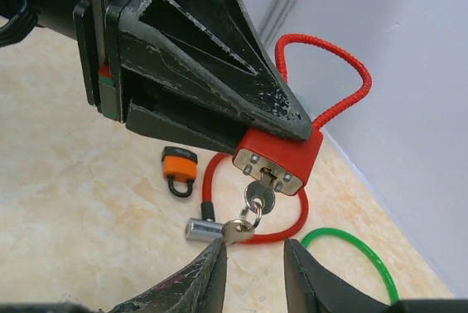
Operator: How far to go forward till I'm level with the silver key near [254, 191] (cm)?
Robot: 1.2
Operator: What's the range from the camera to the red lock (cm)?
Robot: 13.6
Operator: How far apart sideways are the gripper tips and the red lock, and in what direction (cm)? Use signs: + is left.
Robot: -1.1
